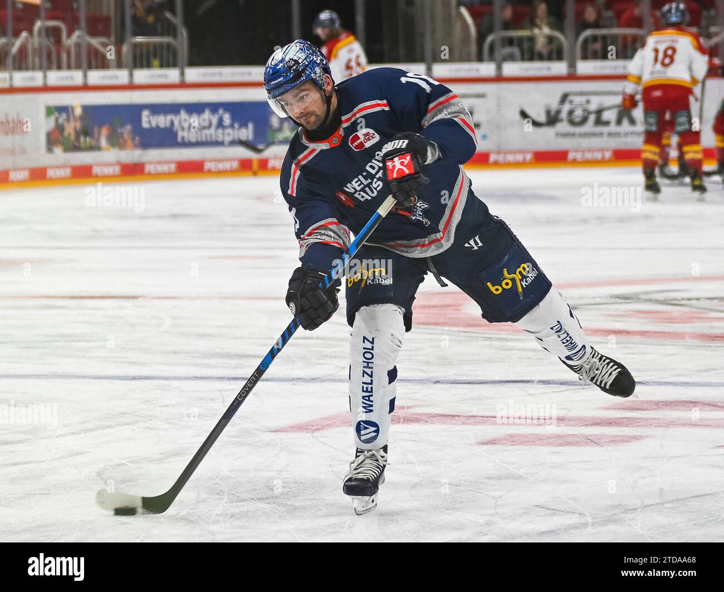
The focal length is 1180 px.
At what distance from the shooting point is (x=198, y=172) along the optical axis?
1422 cm

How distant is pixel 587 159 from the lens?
48.2 feet

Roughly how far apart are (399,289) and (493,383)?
1.34 m

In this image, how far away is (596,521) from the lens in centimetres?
294

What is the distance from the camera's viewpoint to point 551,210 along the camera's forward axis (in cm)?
1018

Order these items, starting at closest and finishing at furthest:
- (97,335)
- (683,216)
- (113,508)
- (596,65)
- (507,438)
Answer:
(113,508), (507,438), (97,335), (683,216), (596,65)

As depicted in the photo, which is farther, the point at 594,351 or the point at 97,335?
the point at 97,335

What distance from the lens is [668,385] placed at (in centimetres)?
440

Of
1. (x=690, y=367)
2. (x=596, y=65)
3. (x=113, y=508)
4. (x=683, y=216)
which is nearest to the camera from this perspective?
(x=113, y=508)

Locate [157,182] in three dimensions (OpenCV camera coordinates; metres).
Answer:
(-2.34, -1.30, 13.46)

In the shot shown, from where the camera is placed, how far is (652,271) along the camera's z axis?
711 centimetres

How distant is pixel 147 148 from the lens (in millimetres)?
13898

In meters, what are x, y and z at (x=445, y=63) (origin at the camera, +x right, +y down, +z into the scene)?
(1.02, -2.83, 14.34)

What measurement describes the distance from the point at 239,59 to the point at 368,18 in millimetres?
1686

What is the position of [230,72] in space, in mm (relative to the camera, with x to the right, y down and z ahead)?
(-1592, -2709, 14234)

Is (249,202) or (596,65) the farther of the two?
(596,65)

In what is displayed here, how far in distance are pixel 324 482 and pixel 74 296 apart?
3.61 m

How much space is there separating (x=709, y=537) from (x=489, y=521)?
1.74 feet

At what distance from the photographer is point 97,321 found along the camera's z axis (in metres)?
5.86

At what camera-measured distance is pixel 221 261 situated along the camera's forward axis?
7762mm

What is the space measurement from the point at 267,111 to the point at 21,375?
9808mm

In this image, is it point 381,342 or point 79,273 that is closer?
point 381,342

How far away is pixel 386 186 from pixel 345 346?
2155 mm
